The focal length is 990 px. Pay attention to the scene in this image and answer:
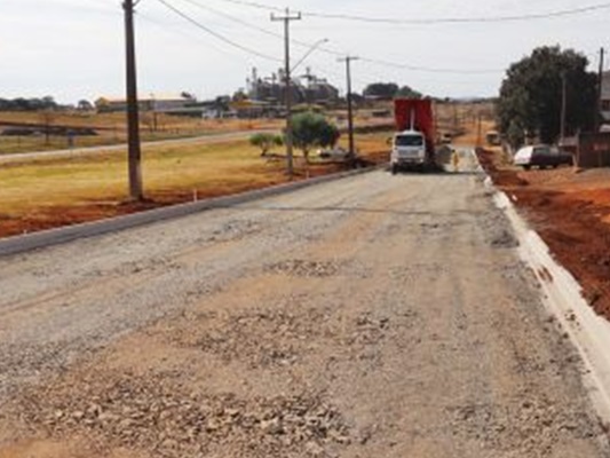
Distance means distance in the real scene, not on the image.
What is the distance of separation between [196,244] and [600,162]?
36379 millimetres

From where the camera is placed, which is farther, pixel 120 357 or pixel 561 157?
pixel 561 157

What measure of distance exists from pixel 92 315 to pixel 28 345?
1.88 meters

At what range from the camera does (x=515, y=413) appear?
8.02 metres

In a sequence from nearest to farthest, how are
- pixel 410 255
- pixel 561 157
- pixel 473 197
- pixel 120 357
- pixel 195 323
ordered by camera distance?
1. pixel 120 357
2. pixel 195 323
3. pixel 410 255
4. pixel 473 197
5. pixel 561 157

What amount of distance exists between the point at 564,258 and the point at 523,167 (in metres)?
47.4

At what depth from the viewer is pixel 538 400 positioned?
847 cm

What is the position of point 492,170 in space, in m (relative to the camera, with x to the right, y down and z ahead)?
(12.03, -3.78, 63.48)

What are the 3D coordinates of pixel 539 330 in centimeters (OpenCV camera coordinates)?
(274, 118, 1157)

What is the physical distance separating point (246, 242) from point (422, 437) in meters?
13.8

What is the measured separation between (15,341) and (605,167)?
4389 centimetres

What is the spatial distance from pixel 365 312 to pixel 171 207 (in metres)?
16.9

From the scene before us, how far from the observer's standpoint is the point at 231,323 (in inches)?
466

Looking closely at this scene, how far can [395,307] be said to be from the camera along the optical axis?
511 inches

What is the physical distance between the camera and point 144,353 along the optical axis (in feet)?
33.6

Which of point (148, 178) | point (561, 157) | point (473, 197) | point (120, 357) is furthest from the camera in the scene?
point (561, 157)

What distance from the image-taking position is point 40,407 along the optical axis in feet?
27.0

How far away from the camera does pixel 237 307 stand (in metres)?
13.0

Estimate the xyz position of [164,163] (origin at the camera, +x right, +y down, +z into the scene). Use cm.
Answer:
(-930, -435, 6548)

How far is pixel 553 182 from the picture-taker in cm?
4495

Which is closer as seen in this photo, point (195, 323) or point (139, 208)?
point (195, 323)

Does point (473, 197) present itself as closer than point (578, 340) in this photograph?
No

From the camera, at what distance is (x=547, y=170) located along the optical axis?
57.8 m
